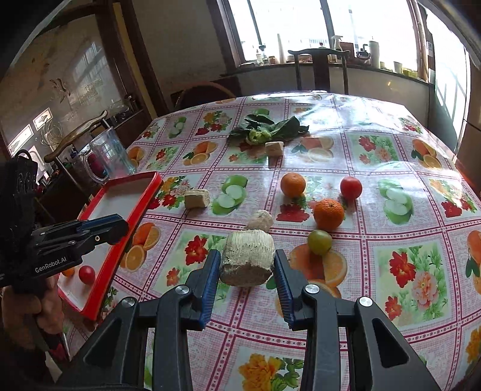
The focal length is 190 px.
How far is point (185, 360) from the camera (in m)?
0.041
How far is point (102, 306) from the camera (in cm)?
18.2
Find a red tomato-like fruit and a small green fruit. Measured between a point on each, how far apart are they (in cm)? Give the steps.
Red tomato-like fruit: pixel (350, 187), depth ≈ 21.3 cm
Small green fruit: pixel (319, 241), depth ≈ 17.4 cm
Gap in the image plane ≈ 8.7 cm
Depth gap = 21.3 - 17.4 = 3.9 cm
Distance = √(gap in the image plane² + depth gap²) = √(8.7² + 3.9²) = 9.5 cm
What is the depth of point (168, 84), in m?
1.519
